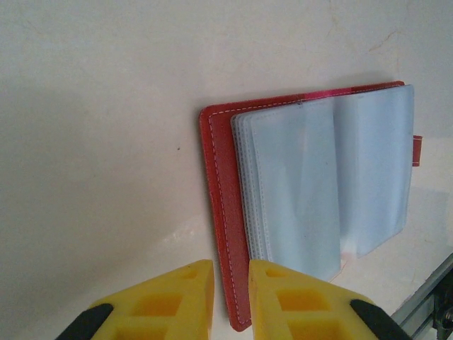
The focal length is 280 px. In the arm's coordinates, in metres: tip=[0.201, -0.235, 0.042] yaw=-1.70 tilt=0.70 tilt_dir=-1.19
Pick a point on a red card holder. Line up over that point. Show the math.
Red card holder: at (219, 150)
Spot straight below the gripper: (191, 246)
Gap right in the picture ~ 0.011 m
Gap up in the picture ~ 0.040 m
Picture right, in the arm's axes = (cos(yaw), sin(yaw)) = (cos(-1.70), sin(-1.70)) = (-0.129, -0.992)
Picture up, in the arm's axes = (-sin(yaw), cos(yaw)) = (0.992, -0.129)
Move = gap right * picture right + gap up * picture up = 0.011 * (-0.129, -0.992) + 0.040 * (0.992, -0.129) = (0.038, -0.016) m
New position = tip + move = (0.201, -0.235) + (0.038, -0.016) = (0.239, -0.251) m
Length of the move = sqrt(0.038**2 + (-0.016)**2) = 0.041 m
Lined up to begin with (within 0.02 m)? 0.041 >= 0.02, so no
